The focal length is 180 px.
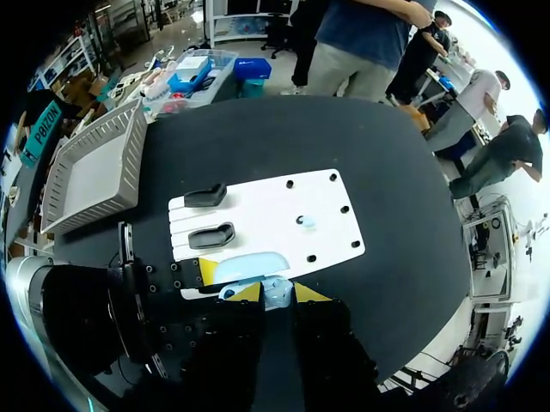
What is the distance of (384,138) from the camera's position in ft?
1.253

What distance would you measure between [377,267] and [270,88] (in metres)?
1.757

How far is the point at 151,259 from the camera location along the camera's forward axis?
0.765ft

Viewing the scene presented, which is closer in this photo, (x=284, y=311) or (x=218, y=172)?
(x=284, y=311)

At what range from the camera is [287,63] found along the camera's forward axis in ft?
5.376

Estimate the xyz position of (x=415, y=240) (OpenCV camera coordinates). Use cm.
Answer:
(29.6, 5.5, 30.9)

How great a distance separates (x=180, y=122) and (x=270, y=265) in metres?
0.380

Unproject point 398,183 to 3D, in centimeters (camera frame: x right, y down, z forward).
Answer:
(27.2, -7.4, 34.4)

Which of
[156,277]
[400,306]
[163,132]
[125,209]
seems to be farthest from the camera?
[163,132]

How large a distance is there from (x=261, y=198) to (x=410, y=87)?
9.354 ft

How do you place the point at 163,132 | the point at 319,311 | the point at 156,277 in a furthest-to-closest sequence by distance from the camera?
the point at 163,132 → the point at 156,277 → the point at 319,311

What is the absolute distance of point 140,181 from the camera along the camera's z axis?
0.267 meters

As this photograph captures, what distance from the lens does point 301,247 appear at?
0.868 ft

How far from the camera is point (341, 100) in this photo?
15.79 inches

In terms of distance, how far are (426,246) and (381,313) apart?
0.195 meters

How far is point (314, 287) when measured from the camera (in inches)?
10.19

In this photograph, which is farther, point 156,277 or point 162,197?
point 162,197

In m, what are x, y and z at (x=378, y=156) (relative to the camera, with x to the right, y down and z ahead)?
(0.229, -0.136, 0.356)

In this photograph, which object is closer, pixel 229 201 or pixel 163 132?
pixel 229 201

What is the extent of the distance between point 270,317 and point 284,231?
13.2 centimetres

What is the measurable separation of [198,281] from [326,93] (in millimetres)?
898

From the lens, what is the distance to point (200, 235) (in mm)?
221

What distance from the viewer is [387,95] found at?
5.644ft
